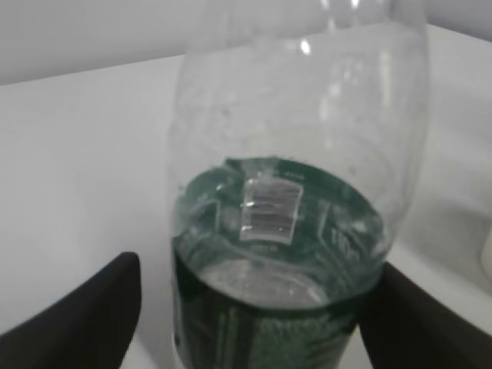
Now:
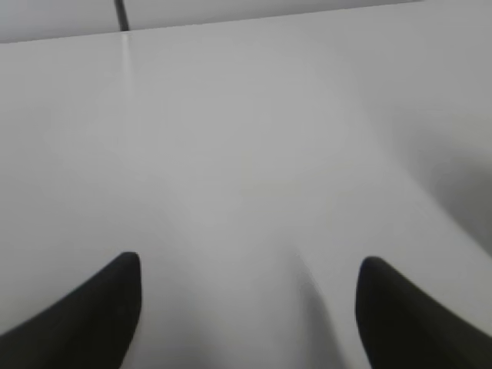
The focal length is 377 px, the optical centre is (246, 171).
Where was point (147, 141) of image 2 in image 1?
out of view
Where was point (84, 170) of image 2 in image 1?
out of view
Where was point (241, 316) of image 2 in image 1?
out of view
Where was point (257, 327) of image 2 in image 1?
out of view
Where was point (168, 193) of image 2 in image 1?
out of view
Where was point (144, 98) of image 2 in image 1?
out of view
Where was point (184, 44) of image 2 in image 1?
out of view
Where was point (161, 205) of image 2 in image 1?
out of view
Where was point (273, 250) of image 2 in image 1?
out of view
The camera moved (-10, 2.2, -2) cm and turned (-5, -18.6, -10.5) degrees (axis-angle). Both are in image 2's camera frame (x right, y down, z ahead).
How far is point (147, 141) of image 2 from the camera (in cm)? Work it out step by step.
Same point in image 1: out of view, so can't triangulate
Estimated depth ~ 23.1 cm
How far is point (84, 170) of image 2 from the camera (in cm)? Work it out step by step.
Same point in image 1: out of view, so can't triangulate
Estimated depth ~ 20.9 cm
